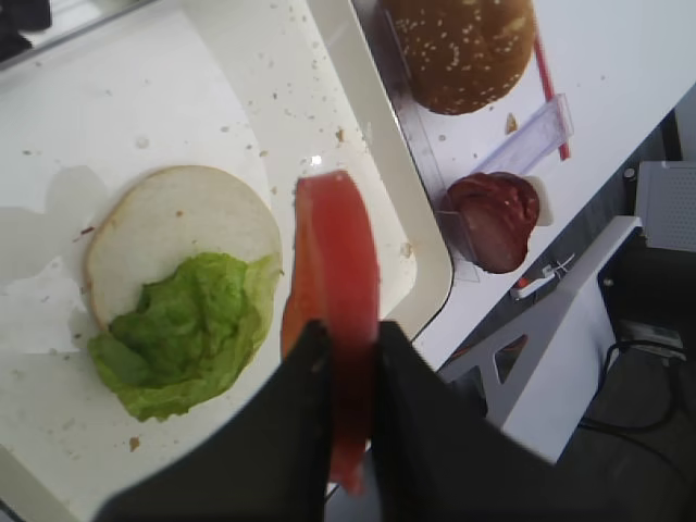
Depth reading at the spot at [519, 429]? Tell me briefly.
52.7 centimetres or so.
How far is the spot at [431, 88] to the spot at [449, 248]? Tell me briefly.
Looks like 11.1 centimetres.
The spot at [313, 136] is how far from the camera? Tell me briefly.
Maybe 29.9 centimetres.
